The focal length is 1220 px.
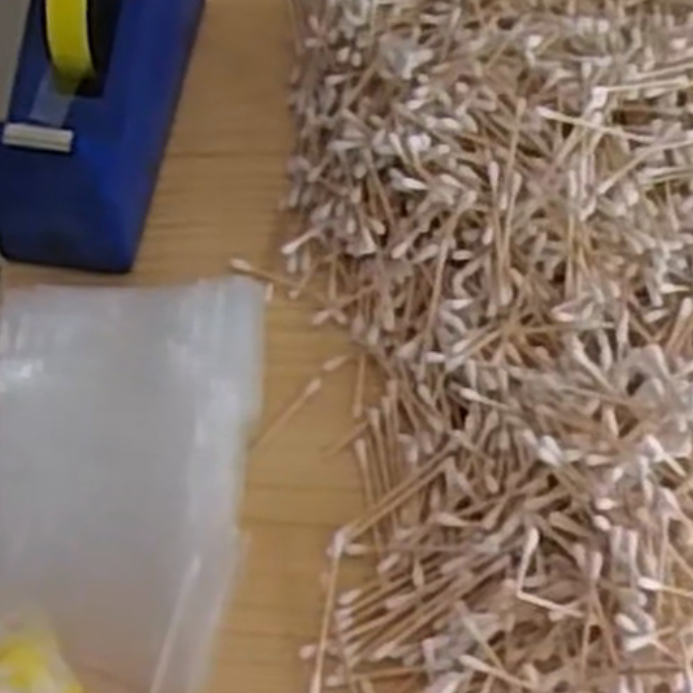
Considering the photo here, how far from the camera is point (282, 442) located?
1.877 feet

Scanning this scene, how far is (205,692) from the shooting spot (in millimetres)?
523

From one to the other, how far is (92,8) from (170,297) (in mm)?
144

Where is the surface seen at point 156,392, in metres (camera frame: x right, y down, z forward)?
(-0.084, 0.020, 0.541)

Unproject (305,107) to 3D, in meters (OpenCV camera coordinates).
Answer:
(-0.022, -0.128, 0.653)

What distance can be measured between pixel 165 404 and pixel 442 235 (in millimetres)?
159

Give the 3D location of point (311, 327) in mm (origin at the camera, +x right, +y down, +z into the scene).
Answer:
(-17, -10, 601)

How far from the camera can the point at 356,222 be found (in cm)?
60.1

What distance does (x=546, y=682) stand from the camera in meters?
0.50

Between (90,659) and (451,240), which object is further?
(451,240)

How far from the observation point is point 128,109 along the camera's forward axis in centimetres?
58.6

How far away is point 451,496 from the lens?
21.40 inches

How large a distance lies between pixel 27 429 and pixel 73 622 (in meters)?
0.09

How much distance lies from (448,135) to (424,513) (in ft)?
0.61

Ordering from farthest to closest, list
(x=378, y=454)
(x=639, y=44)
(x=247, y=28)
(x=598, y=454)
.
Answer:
(x=247, y=28) → (x=639, y=44) → (x=378, y=454) → (x=598, y=454)

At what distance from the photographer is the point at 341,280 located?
60.9 cm

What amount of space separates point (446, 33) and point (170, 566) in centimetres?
32.6

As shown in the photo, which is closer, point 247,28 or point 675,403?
point 675,403

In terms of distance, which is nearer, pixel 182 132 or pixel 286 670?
pixel 286 670

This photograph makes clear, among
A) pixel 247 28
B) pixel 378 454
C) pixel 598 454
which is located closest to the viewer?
pixel 598 454

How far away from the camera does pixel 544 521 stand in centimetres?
52.2

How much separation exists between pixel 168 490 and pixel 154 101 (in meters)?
0.21

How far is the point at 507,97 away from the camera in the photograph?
2.018 ft
